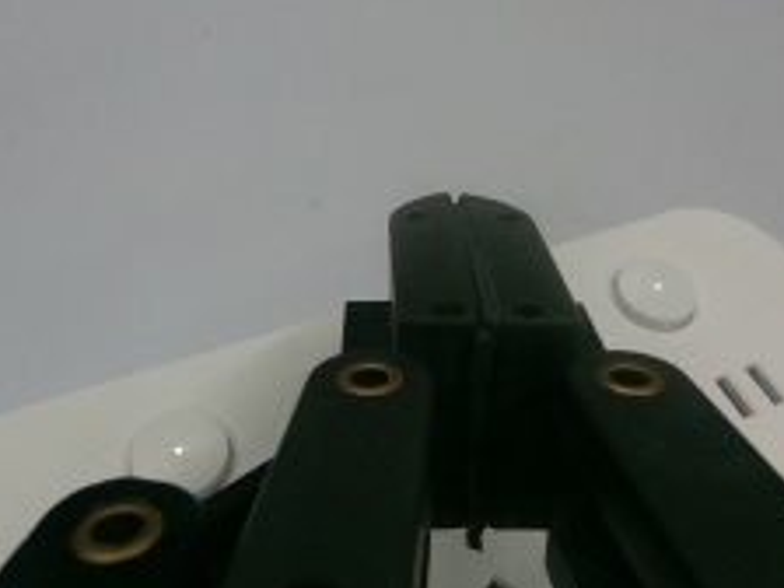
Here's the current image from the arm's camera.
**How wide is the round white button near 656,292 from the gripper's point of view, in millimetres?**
15 millimeters.

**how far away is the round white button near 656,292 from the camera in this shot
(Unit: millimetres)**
135 millimeters.

